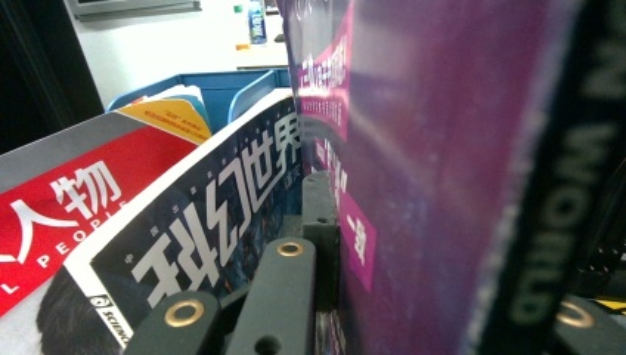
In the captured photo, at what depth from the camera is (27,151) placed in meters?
0.16

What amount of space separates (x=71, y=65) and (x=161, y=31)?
382mm

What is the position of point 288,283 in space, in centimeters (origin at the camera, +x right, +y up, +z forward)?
(-0.5, -2.2, 6.7)

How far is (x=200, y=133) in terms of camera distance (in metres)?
0.22

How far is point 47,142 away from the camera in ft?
0.54

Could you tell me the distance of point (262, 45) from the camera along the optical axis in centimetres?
147.6

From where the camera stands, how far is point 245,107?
193mm

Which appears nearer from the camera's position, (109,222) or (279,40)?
(109,222)

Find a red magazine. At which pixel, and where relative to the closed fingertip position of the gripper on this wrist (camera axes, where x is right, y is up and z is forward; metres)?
(67, 200), offset (-0.143, -0.006, 0.063)

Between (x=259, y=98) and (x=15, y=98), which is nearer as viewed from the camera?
(x=259, y=98)

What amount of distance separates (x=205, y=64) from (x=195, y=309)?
152.7 cm

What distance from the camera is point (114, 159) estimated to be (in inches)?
7.50

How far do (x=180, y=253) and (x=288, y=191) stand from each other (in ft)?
0.43

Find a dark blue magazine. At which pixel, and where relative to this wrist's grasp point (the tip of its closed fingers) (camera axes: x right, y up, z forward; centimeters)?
(222, 200), offset (-5.1, -0.4, 3.9)

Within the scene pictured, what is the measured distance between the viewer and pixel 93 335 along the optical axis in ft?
0.59

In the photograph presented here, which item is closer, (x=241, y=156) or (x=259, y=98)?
(x=241, y=156)

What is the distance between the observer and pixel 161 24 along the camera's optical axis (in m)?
1.36

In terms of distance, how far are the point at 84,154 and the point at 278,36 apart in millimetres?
1529

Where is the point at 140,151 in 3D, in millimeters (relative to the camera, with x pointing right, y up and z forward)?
(-108, 16, 202)
